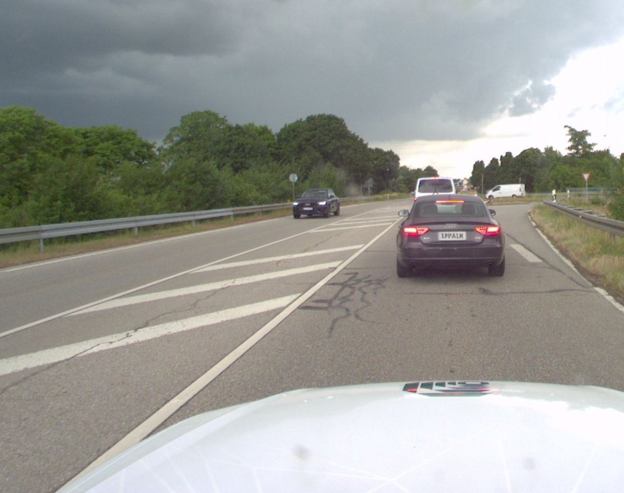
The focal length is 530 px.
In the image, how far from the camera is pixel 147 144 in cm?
6153

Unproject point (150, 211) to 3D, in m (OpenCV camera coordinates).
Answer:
(-5.95, -1.46, 22.56)

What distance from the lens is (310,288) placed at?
825 centimetres

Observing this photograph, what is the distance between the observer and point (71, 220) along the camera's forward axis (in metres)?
18.5

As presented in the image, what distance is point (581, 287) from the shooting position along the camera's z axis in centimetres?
726

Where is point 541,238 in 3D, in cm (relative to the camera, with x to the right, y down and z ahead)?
(643, -14, 1392)

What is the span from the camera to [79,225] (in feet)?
51.6

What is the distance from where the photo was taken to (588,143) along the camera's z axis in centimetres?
6544

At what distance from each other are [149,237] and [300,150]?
57.7 meters

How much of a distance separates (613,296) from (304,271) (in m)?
5.46

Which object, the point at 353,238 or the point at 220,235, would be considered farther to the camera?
the point at 220,235

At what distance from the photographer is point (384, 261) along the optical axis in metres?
10.9

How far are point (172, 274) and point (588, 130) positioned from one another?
72.2 meters

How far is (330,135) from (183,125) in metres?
20.8

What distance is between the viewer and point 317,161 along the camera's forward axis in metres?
70.0

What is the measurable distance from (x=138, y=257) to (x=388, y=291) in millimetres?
7514

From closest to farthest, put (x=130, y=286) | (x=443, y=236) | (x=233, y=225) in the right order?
(x=443, y=236), (x=130, y=286), (x=233, y=225)

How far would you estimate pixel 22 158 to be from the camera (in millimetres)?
46033

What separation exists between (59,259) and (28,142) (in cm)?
3757

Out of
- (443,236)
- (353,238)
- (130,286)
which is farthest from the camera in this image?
(353,238)

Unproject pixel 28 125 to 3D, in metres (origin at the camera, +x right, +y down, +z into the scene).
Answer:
(-21.30, -9.63, 46.83)

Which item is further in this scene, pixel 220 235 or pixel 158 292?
pixel 220 235

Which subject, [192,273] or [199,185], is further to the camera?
[199,185]
